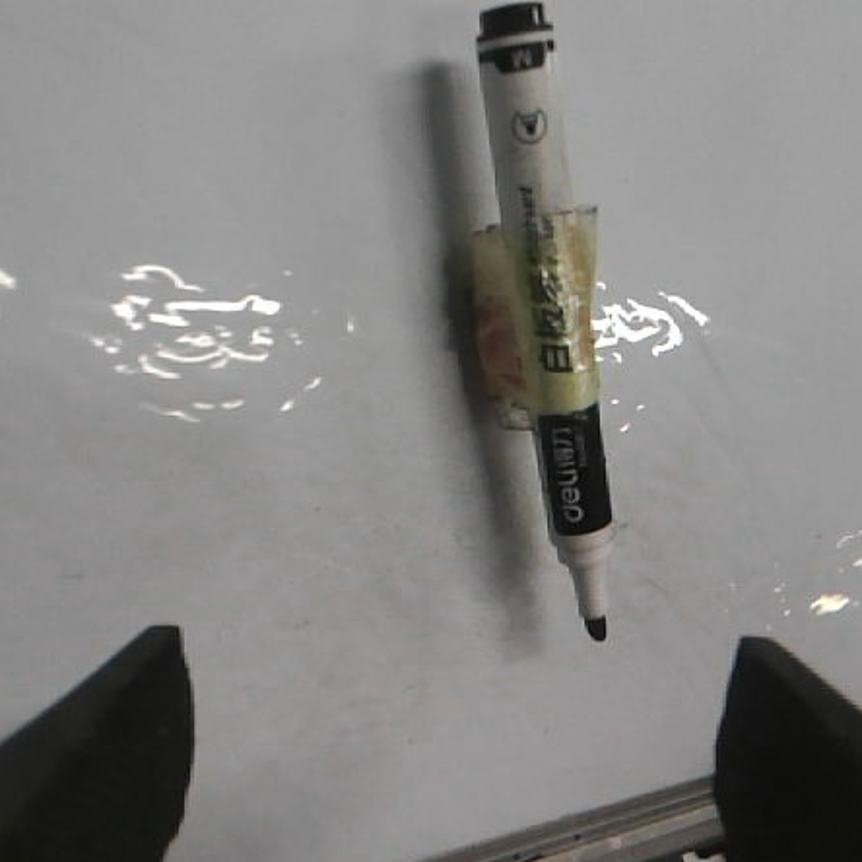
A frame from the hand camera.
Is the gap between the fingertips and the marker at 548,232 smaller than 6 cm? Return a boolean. False
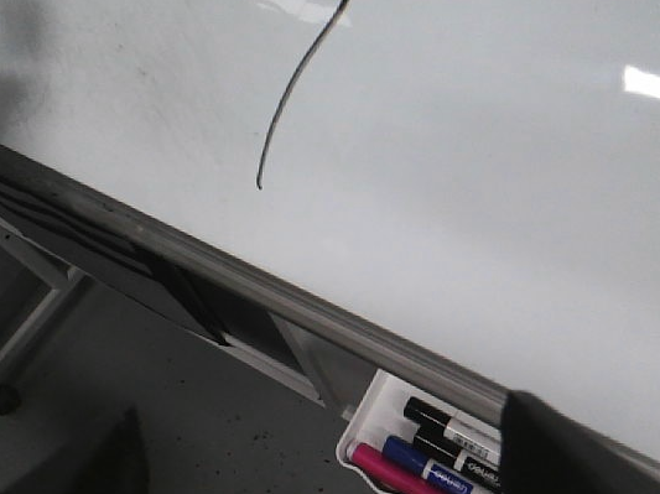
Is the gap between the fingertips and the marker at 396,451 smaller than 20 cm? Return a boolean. False
